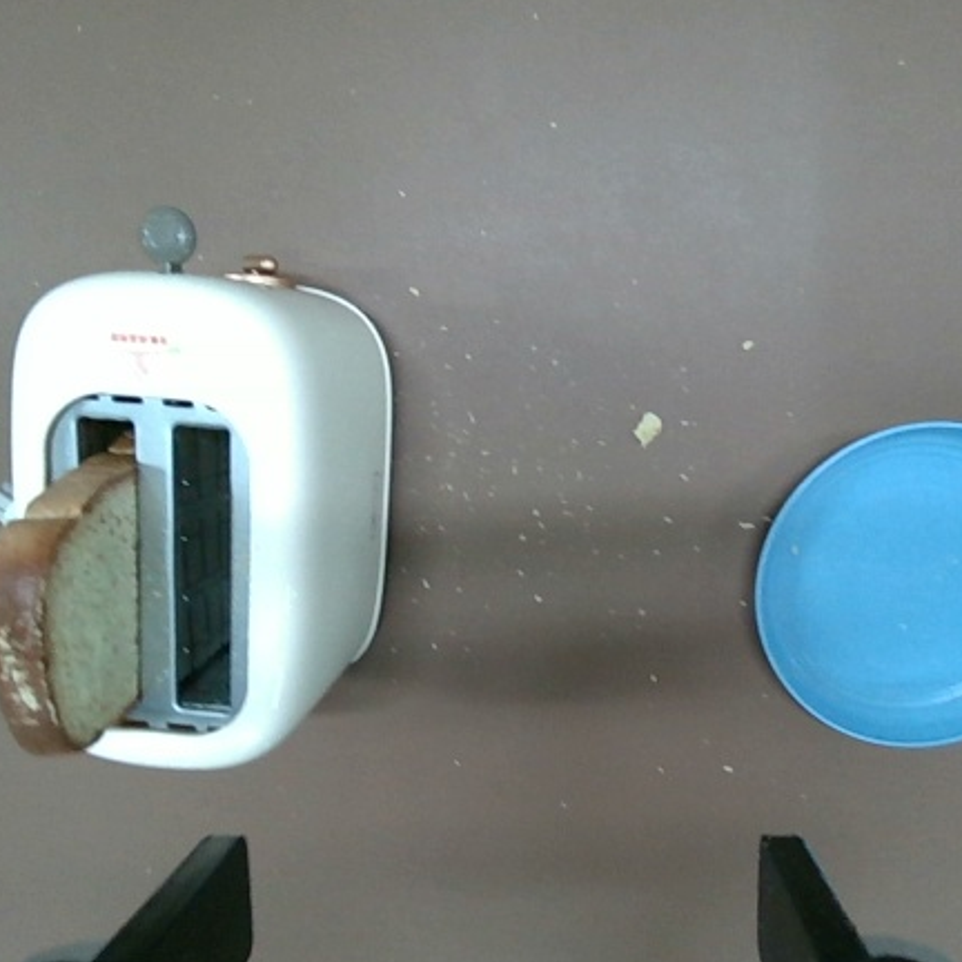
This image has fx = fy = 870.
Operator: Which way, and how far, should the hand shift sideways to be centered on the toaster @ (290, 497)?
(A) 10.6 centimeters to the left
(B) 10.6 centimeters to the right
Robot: (A)
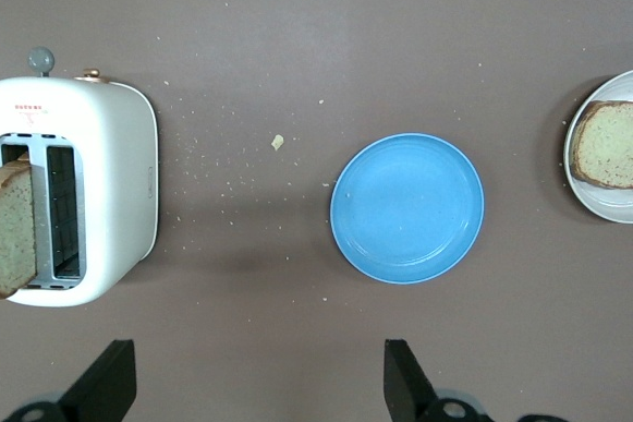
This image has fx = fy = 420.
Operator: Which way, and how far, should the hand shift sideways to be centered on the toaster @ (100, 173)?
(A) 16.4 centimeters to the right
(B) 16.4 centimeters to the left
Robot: (B)
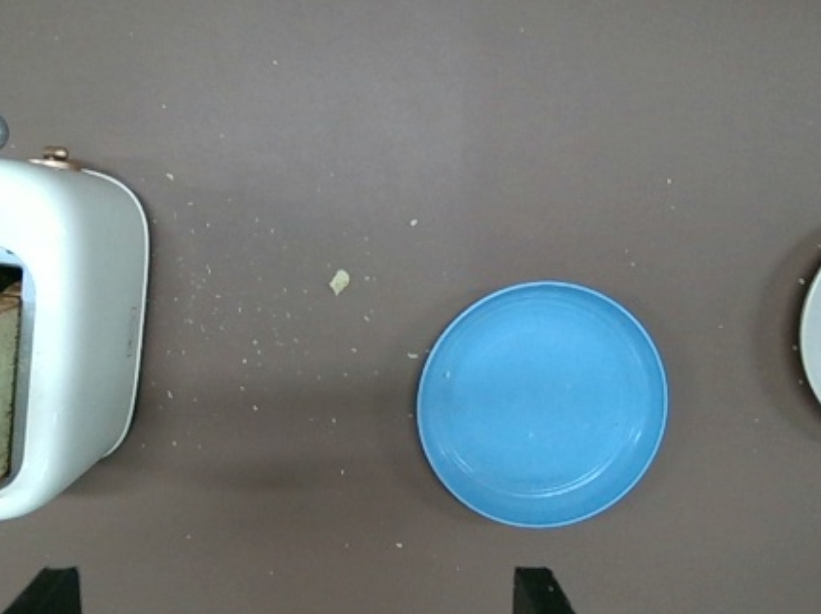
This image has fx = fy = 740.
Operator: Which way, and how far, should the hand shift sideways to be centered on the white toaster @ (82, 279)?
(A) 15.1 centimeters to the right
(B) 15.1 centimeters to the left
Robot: (B)
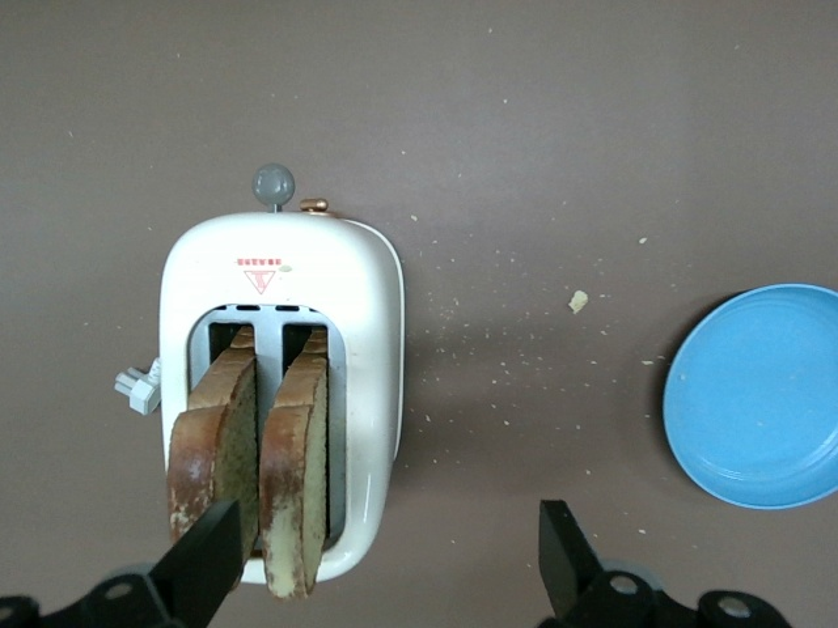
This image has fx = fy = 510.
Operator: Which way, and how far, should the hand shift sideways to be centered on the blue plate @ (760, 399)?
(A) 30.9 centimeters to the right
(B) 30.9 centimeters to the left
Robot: (A)
